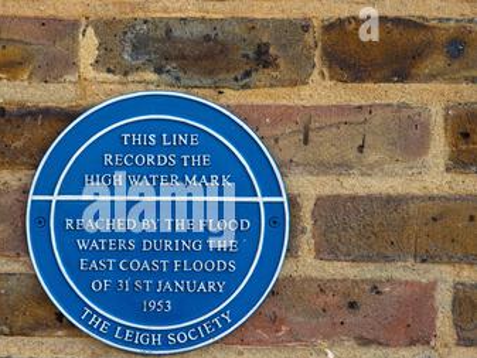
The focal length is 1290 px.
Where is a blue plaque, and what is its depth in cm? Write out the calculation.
Pixel: (157, 222)
Endpoints: (115, 98), (200, 344)
Size in pixels = √((200 - 115)² + (344 - 98)²) = 260 px
Actual size ≈ 24.6 cm
Distance from the camera = focal length × actual size / size in pixels = 1290 × 24.6 / 260 = 122.1 cm
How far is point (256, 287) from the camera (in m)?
1.221
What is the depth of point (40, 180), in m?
1.219
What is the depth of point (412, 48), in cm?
121.6
